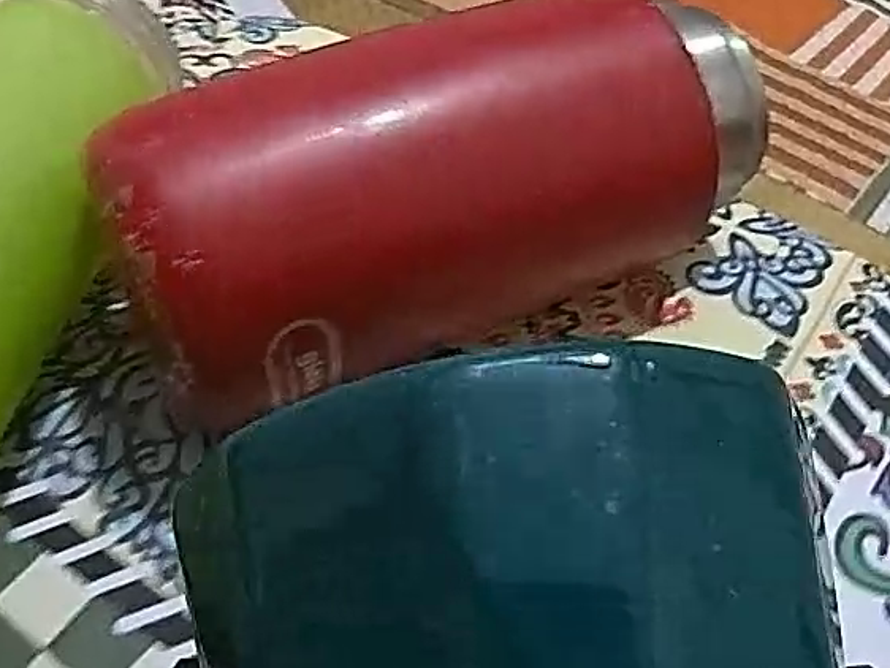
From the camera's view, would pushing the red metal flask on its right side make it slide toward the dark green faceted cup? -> No
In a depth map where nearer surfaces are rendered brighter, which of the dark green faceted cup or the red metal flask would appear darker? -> The red metal flask
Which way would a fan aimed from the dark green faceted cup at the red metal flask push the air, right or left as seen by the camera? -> Left
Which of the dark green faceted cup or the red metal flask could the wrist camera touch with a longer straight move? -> The red metal flask
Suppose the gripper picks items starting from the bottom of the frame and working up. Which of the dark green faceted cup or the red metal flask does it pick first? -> The dark green faceted cup
